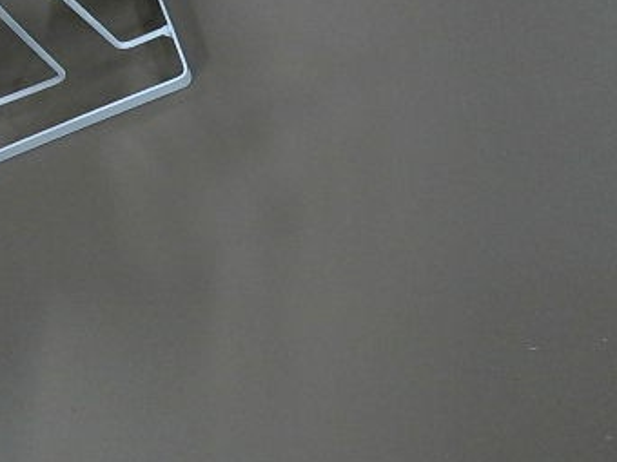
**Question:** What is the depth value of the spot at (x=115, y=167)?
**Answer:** 40.6 cm

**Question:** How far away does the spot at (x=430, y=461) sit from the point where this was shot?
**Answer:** 38.9 cm

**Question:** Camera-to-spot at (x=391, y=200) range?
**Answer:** 40.2 cm

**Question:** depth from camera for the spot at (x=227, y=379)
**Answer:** 39.4 cm

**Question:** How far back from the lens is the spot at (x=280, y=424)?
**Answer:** 39.2 cm

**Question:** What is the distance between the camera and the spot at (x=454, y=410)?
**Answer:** 39.1 cm

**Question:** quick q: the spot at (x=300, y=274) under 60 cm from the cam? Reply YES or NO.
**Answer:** YES

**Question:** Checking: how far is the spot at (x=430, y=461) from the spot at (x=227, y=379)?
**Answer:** 9.7 cm

